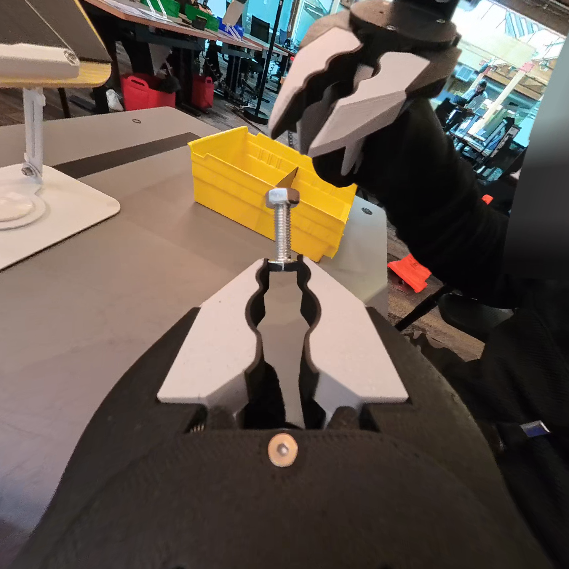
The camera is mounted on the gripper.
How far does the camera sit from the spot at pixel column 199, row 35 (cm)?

Approximately 208.8 centimeters.

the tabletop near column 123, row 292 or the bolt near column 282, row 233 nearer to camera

The bolt is closest.

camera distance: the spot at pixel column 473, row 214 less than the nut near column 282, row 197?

No

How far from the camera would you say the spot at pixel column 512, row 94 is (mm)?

Depth: 4655 millimeters.

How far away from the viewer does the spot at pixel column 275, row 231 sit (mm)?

I'd say 129 millimeters.

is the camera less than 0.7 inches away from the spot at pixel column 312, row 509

No

